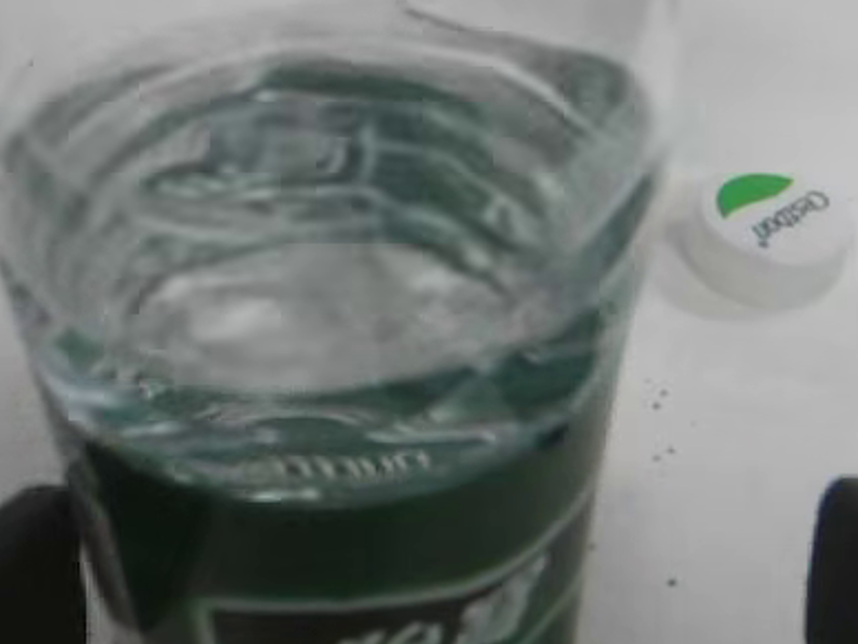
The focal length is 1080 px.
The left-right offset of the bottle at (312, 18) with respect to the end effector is 3.4 centimetres left.
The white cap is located 12.1 centimetres from the end effector's fingertips.
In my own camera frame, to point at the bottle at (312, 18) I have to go up.
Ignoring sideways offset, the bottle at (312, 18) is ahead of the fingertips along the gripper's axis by 20.3 centimetres.
